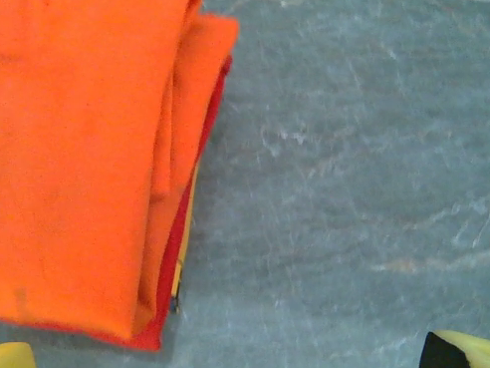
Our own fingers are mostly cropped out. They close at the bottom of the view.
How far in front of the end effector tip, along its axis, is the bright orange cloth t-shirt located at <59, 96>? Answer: About 141 millimeters.
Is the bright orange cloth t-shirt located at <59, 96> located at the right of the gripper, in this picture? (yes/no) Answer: no
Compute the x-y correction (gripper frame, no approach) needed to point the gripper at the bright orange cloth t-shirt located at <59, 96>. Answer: 89 millimeters left, 35 millimeters up.
